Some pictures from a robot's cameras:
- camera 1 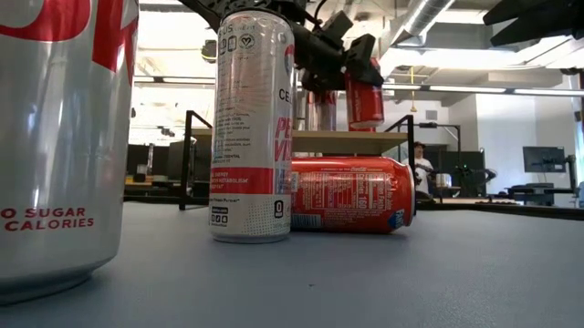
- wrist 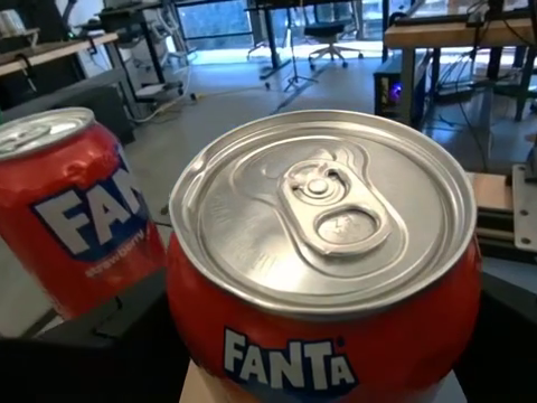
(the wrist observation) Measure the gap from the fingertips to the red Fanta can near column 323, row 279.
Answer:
5.3 cm
